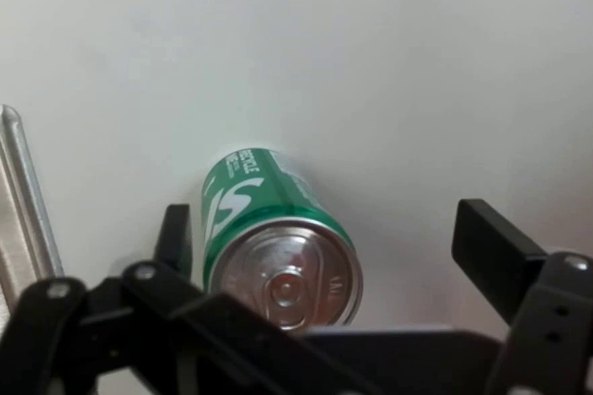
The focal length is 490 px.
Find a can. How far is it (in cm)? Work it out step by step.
Location: (253, 198)
Edge pixels: (205, 240), (350, 238)
Size in pixels = sqrt((350 - 205)^2 + (240 - 238)^2) = 145 px
Real size: about 5.5 cm
Depth = focal length * real size / size in pixels = 490 * 5.5 / 145 = 18.6 cm
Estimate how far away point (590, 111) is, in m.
0.277
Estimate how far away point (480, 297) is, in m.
0.305
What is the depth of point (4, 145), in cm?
25.9
